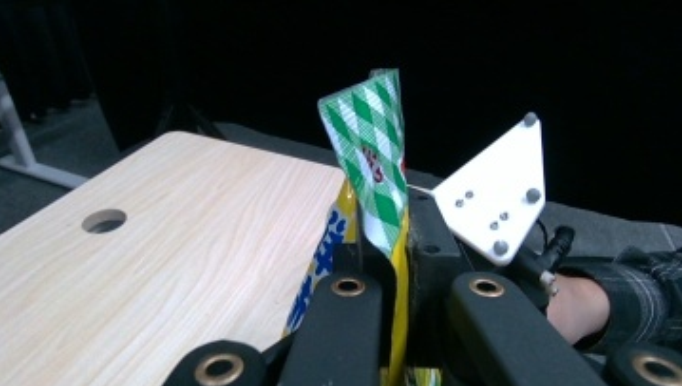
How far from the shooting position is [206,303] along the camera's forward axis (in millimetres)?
428

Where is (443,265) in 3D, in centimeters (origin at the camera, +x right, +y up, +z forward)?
(2.1, -1.5, 8.2)

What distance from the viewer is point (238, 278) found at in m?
0.46

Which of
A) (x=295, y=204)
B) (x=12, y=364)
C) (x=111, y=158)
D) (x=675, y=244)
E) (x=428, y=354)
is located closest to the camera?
(x=428, y=354)

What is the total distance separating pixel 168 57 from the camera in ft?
4.79

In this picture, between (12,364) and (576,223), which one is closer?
(12,364)

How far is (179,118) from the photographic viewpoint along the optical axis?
1.62 m

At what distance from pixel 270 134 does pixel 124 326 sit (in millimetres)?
1284

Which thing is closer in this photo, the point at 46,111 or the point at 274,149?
the point at 274,149

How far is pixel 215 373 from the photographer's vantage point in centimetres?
5.9

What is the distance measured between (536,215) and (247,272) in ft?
1.15

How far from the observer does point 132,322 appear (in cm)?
40.3

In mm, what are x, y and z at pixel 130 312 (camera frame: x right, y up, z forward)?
(-209, -119, 411)

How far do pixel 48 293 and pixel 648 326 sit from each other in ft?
1.73

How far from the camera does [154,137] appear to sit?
1.64 metres

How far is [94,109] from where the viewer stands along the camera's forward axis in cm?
229.7

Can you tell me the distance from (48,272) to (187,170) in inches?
9.20

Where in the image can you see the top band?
(371, 154)
